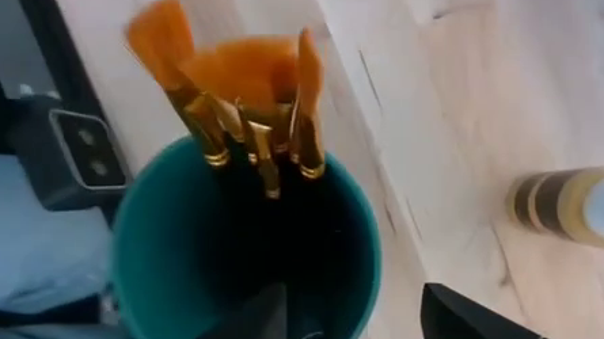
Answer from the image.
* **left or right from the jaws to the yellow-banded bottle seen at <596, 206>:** right
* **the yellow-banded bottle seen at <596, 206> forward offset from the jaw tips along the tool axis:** 2.4 inches
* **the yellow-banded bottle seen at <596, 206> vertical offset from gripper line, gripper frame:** up 0.3 inches
